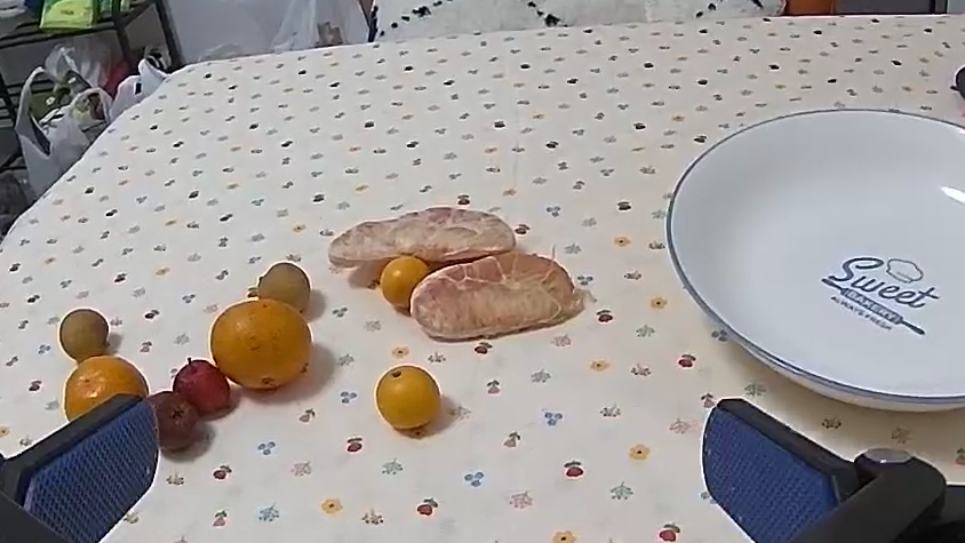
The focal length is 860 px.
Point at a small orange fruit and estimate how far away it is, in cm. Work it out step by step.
Pixel: (258, 343)
Edges: (210, 344), (310, 344)
Size in pixels = 310 - 210 = 100 px
Actual size: about 4.4 cm
Distance = focal length * actual size / size in pixels = 860 * 4.4 / 100 = 37.8 cm
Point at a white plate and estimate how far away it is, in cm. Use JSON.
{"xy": [893, 261], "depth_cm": 36.2}
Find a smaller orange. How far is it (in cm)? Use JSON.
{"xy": [404, 271], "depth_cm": 39.9}
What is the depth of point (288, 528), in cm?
30.5
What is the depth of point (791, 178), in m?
0.405
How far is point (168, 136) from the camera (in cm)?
61.0
